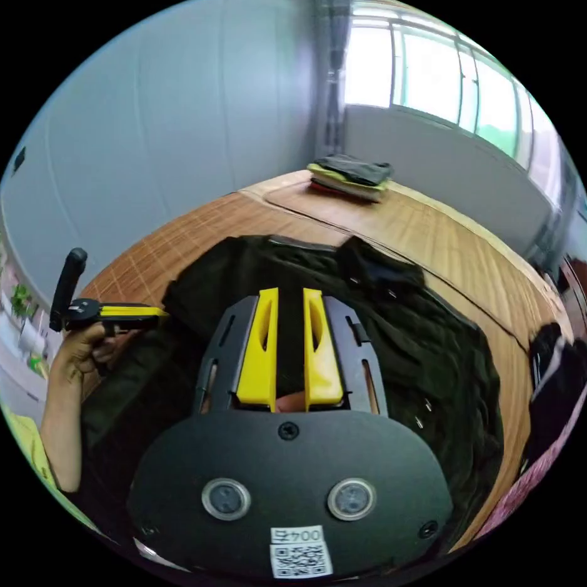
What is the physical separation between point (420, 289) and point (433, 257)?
0.17m

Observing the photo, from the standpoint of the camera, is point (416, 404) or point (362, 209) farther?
point (362, 209)

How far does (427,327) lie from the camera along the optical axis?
0.718ft

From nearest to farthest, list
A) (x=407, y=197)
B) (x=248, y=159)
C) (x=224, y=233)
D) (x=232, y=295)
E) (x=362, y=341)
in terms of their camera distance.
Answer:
(x=362, y=341)
(x=232, y=295)
(x=224, y=233)
(x=407, y=197)
(x=248, y=159)

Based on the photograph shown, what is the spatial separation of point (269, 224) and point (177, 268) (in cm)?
23.8

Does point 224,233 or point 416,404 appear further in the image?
point 224,233

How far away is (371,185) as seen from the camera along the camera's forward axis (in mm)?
510

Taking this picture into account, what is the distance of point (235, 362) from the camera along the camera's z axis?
0.229 ft

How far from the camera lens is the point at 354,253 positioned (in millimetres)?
299

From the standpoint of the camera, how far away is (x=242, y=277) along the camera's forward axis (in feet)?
0.84

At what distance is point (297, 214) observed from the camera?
0.45m

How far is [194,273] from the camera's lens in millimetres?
254

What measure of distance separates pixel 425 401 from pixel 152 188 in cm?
118.0

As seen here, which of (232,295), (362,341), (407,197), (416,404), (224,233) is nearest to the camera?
(362,341)

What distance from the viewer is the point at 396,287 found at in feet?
0.85

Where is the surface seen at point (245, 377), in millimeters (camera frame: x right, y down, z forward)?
(-20, 34, 64)

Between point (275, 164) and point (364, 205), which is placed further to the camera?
point (275, 164)

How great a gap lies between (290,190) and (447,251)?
0.55m

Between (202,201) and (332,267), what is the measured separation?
986 millimetres

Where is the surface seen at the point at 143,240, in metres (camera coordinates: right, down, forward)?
(-0.431, -0.155, 0.380)

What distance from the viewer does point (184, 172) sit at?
27.46 inches

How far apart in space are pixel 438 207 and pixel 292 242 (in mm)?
804

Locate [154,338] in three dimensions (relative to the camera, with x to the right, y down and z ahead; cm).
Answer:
(-19.8, 6.2, 19.7)
